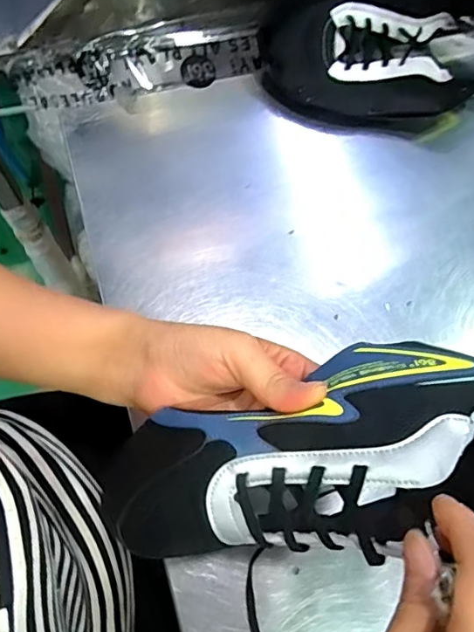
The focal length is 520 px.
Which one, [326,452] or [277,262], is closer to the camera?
[326,452]

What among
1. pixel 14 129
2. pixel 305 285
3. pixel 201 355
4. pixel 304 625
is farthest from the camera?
pixel 14 129

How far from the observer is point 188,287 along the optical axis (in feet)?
1.487

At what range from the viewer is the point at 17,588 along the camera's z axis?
0.217m

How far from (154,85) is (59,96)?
3.86 inches

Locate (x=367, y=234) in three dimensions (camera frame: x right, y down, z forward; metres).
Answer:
(0.119, -0.073, 0.478)

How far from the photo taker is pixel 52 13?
1.556 feet

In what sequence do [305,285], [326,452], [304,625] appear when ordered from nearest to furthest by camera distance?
[326,452]
[304,625]
[305,285]

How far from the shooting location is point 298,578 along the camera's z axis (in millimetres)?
373

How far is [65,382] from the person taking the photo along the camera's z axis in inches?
12.69

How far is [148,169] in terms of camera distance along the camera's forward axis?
0.482m

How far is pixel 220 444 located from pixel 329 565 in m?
0.179

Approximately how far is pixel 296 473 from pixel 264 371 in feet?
0.185

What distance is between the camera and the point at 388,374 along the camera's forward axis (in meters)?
0.263

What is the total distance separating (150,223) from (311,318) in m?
0.165

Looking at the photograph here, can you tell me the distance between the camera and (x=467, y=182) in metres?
0.506

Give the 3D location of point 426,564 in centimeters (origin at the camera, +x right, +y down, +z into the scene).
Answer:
(7.9, 10.4, 21.4)

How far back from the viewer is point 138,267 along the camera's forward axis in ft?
1.499

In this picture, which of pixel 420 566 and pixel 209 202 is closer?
pixel 420 566

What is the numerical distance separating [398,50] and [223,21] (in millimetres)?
180

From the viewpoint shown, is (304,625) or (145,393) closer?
(145,393)

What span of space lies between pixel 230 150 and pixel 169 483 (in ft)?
1.091

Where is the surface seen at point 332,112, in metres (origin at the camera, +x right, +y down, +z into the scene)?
(0.091, -0.194, 0.510)
